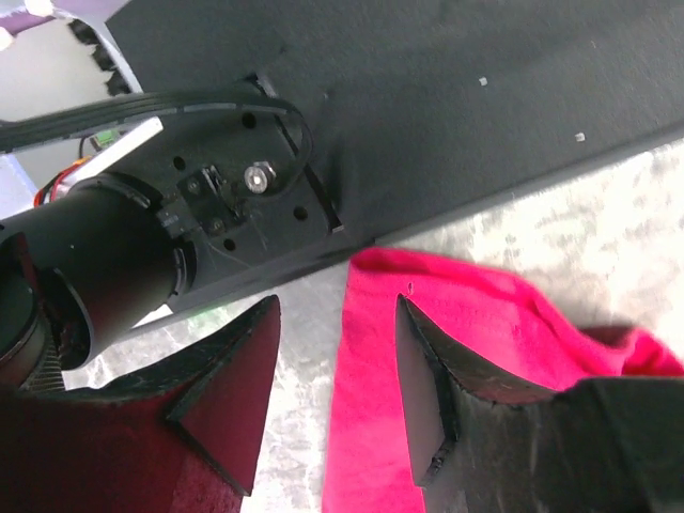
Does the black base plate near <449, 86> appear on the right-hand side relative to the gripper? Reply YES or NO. YES.
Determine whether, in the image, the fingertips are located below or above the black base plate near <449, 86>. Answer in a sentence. In the image, the fingertips are below the black base plate near <449, 86>.
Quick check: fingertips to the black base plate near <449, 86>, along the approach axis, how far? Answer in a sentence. Only counting the approach direction, the black base plate near <449, 86> is forward of the fingertip plane by 2.1 in.
